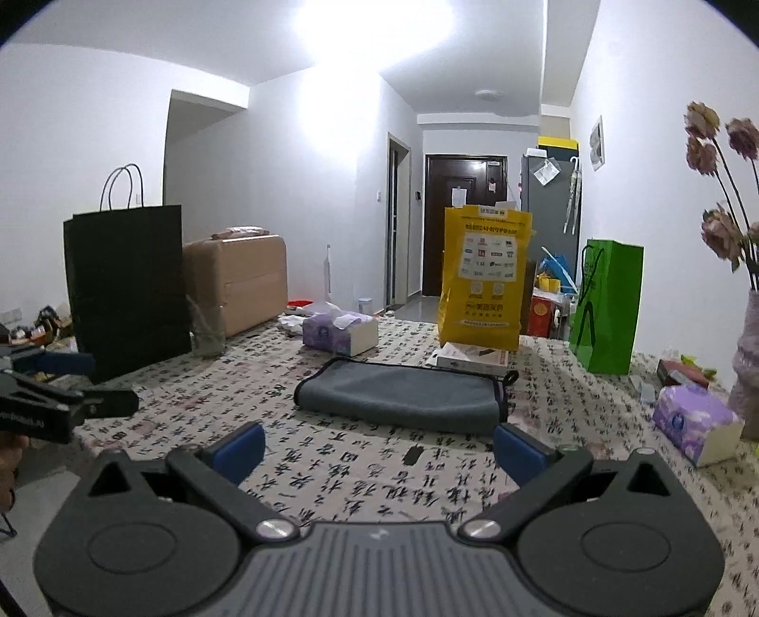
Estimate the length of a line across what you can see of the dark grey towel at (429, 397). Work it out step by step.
True size ≈ 29.0 cm
Opposite edges: (297, 387), (505, 403)
Apparent size = √((505 - 297)² + (403 - 387)²) = 209 px
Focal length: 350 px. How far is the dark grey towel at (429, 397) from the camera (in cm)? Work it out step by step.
Distance = focal length · true size / apparent size = 350 · 29.0 / 209 = 48.6 cm
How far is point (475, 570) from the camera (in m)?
0.045
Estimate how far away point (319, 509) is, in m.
0.309
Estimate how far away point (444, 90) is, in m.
3.304
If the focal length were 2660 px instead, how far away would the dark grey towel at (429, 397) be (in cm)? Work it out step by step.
Distance = focal length · true size / apparent size = 2660 · 29.0 / 209 = 369.1 cm
